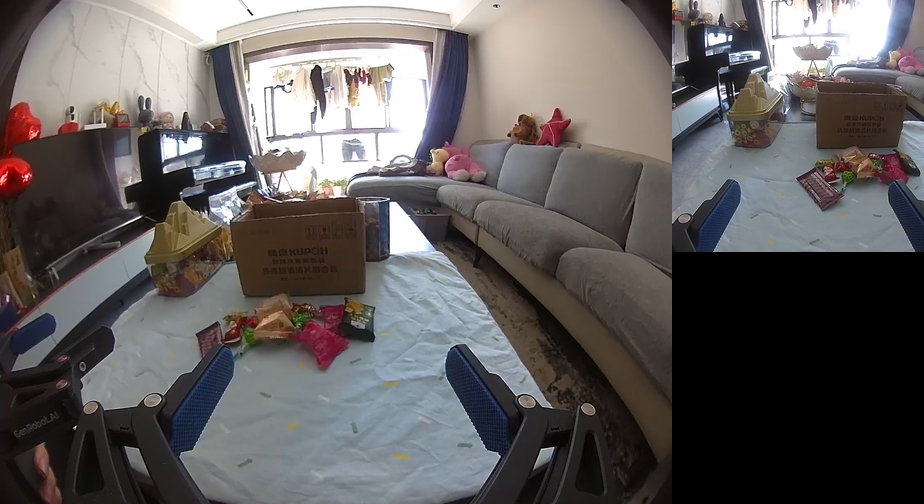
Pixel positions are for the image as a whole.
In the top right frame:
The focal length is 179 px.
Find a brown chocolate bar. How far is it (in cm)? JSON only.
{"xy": [819, 191], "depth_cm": 31.2}
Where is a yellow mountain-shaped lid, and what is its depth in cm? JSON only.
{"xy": [756, 115], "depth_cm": 43.4}
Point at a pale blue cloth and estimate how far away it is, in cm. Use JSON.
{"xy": [787, 223], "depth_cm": 25.7}
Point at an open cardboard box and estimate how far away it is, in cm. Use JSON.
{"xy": [860, 118], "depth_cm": 42.8}
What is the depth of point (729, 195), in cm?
9.0
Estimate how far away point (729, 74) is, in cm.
204.7
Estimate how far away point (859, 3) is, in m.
2.874
